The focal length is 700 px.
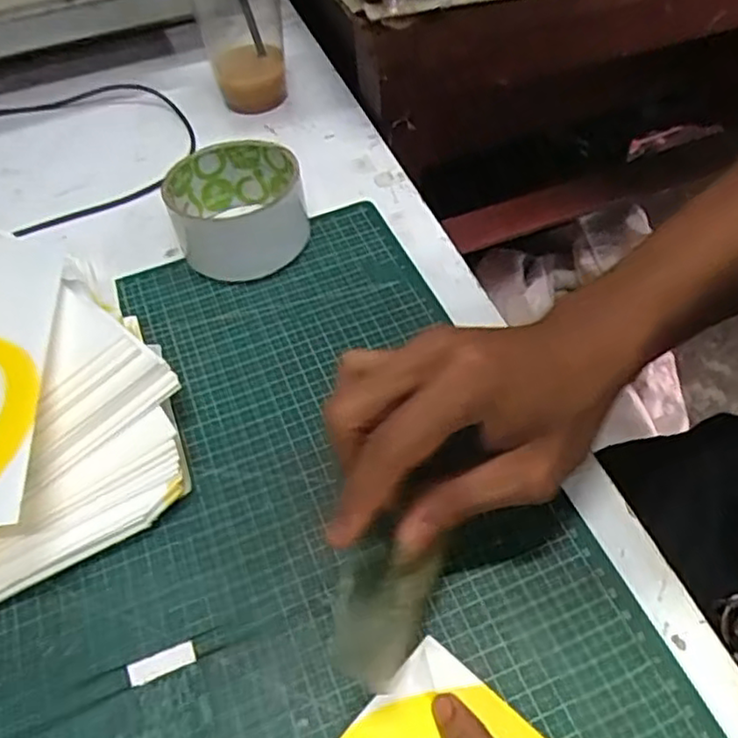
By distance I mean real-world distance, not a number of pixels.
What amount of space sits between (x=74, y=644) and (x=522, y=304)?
0.97m

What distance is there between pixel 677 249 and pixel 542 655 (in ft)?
0.64

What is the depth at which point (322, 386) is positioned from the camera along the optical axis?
1.232ft

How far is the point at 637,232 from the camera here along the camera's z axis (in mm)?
1269

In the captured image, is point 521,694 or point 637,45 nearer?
point 521,694

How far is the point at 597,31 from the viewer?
0.52 meters

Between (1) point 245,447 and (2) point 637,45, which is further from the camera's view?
(2) point 637,45

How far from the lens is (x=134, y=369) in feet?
1.15

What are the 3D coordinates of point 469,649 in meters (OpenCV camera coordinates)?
(0.042, 0.116, 0.288)

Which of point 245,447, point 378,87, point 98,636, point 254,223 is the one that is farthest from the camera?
point 378,87

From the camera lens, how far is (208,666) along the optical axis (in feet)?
0.96

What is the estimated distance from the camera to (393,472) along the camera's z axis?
0.26m

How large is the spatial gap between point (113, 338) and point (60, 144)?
26.8 cm

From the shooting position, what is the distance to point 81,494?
1.067ft

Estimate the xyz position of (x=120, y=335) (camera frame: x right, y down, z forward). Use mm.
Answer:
(-128, -17, 359)

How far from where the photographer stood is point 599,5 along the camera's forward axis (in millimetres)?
500

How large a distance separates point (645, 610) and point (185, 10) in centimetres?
57.9

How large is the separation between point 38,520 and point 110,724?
95mm

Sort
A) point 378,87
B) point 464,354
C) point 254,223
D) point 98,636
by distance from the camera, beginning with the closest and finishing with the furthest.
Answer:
point 464,354
point 98,636
point 254,223
point 378,87

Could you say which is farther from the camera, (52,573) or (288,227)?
(288,227)

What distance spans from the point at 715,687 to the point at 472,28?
411mm

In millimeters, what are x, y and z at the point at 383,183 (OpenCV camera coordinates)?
(10, -129, 483)

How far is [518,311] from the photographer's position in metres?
1.16
